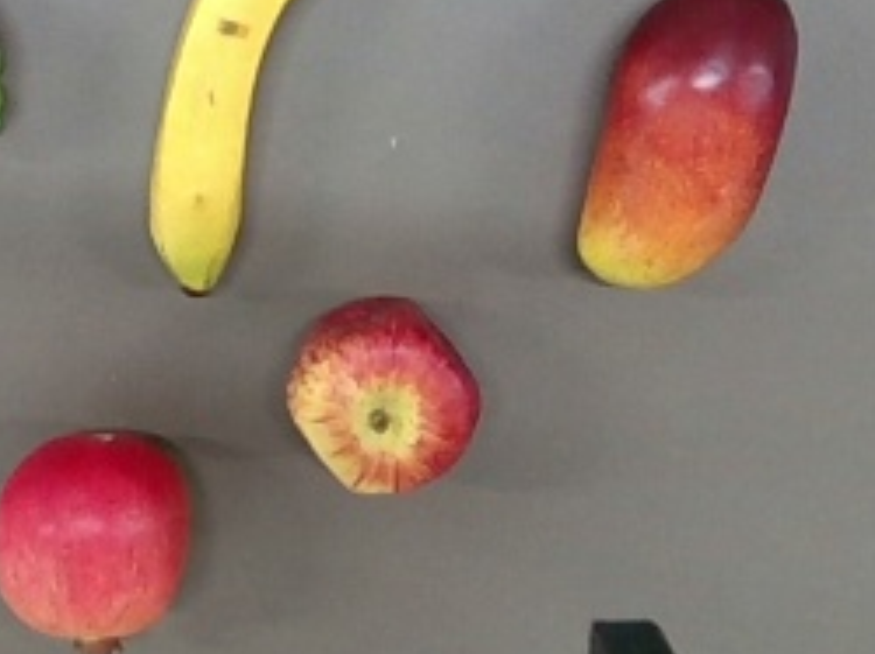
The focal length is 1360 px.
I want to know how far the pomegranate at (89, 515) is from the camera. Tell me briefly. Estimated at 19.4 inches.
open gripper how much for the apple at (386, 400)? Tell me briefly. 2.4 inches, roughly.
